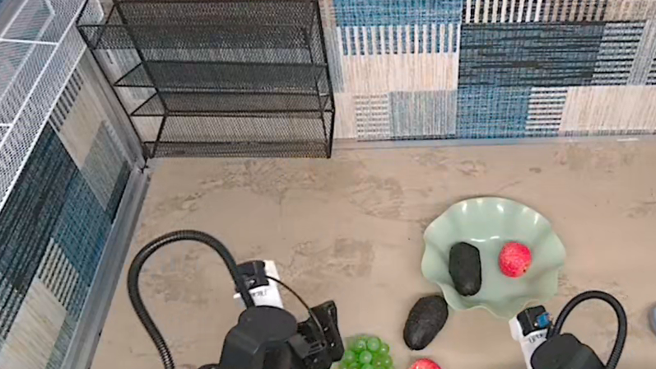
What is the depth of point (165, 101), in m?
1.158
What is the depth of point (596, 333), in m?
0.973
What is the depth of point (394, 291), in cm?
103.2
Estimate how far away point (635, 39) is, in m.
1.110
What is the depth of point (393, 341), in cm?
95.9
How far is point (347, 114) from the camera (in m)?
1.216
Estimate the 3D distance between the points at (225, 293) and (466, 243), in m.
0.407
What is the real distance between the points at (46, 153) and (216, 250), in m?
0.533
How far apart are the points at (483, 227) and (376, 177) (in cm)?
23.9
